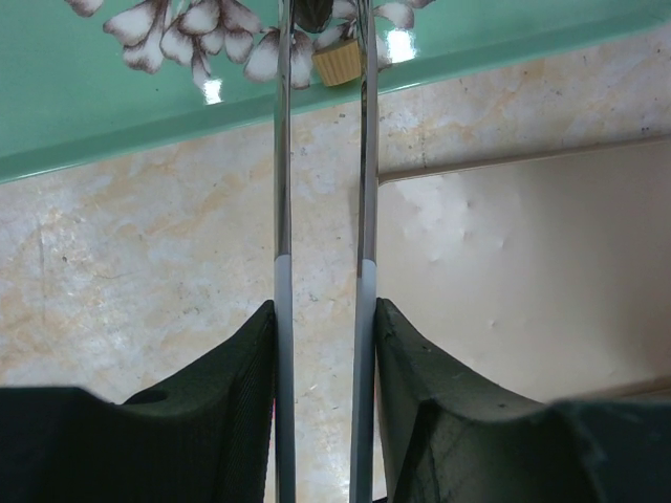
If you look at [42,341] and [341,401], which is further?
[341,401]

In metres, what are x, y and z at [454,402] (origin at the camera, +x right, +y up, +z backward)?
(0.018, -0.023, -0.068)

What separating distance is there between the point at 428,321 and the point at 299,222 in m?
0.108

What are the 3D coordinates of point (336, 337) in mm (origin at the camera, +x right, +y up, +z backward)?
(0, -55, -289)

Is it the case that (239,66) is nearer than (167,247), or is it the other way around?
(239,66)

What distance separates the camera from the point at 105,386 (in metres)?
0.272

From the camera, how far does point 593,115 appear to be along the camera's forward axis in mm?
270

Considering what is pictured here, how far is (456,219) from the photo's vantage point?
276 mm

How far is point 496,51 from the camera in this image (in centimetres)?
24.2

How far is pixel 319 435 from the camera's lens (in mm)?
312

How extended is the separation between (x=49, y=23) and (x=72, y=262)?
4.68 inches

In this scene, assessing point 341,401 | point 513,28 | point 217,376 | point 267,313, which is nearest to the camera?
point 217,376

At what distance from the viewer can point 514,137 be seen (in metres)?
0.266

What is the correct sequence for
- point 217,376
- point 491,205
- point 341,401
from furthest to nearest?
1. point 341,401
2. point 491,205
3. point 217,376

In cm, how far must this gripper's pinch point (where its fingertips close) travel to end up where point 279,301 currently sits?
2.2

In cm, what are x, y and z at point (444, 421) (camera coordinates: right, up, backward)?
(1.4, -2.2, -5.9)

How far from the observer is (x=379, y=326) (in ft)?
0.406

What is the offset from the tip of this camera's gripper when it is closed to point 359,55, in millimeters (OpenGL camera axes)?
(14, 114, -70)

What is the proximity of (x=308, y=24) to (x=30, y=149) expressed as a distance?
151 millimetres

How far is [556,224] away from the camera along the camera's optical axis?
0.289 metres

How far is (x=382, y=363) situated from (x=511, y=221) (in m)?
0.199

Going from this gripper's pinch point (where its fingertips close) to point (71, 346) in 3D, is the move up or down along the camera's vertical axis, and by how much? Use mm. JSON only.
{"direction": "down", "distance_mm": 36}

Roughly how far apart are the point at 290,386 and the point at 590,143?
24.7cm

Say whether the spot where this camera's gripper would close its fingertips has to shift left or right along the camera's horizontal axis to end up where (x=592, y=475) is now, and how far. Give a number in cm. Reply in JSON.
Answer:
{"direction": "right", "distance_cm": 2.1}

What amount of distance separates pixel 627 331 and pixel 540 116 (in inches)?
6.95

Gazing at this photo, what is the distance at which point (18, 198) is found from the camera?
0.751 ft

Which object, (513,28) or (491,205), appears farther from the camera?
(491,205)
